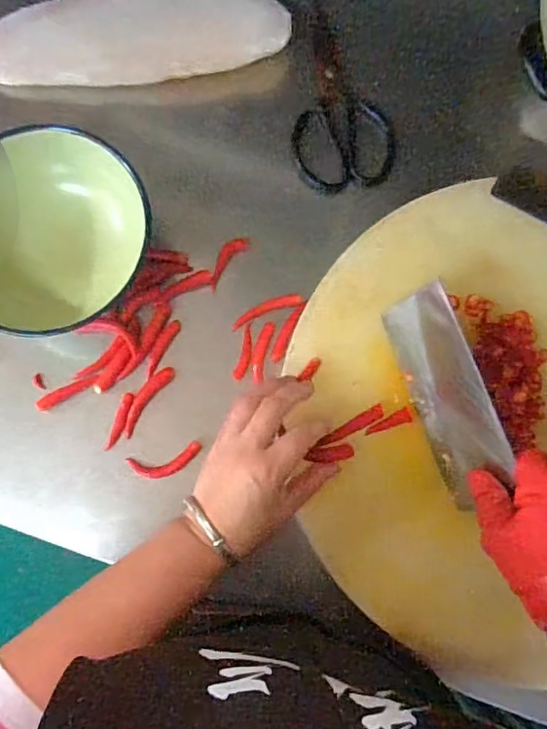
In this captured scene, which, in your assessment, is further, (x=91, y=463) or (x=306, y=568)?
(x=91, y=463)

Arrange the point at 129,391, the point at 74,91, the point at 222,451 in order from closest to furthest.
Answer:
the point at 222,451
the point at 129,391
the point at 74,91

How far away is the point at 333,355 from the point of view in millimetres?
461

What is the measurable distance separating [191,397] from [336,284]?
0.646 ft

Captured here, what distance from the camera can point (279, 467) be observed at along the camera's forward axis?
380mm

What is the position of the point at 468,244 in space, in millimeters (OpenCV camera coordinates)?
(167, -102, 477)

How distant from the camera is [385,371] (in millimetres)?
456

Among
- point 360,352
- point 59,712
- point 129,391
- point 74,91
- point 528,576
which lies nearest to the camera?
point 59,712

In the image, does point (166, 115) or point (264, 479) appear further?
point (166, 115)

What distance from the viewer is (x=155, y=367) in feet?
1.688

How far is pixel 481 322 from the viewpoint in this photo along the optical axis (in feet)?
1.502

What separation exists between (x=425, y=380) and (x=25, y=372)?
14.31 inches

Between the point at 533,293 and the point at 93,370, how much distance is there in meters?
0.403

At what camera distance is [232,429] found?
0.401m

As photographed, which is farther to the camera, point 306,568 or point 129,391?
point 129,391

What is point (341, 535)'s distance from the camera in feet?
1.414

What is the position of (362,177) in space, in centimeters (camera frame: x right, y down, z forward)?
(8.8, -18.5, 55.6)

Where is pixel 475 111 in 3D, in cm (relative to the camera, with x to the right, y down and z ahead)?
(19.4, -24.2, 54.2)

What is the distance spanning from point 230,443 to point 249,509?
5.0 centimetres

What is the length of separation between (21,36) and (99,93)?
9.3cm

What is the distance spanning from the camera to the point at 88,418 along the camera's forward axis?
1.653 ft

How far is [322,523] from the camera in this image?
43.3cm

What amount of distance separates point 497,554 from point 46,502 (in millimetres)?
385
